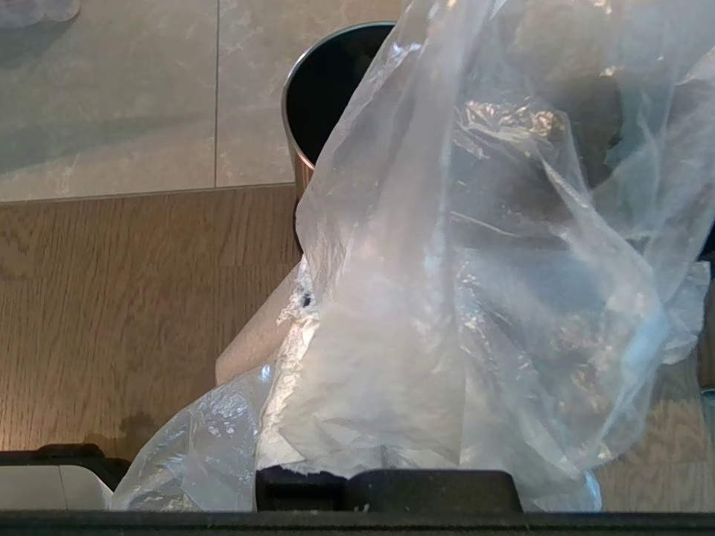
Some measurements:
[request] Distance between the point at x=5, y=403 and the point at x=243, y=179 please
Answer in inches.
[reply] 19.1 in
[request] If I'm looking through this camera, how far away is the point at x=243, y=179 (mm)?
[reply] 769 mm
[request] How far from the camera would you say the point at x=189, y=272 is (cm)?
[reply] 71.8 cm
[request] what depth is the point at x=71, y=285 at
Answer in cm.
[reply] 70.2 cm
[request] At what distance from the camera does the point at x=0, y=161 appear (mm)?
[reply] 759 mm
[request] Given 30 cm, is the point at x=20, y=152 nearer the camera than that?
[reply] no
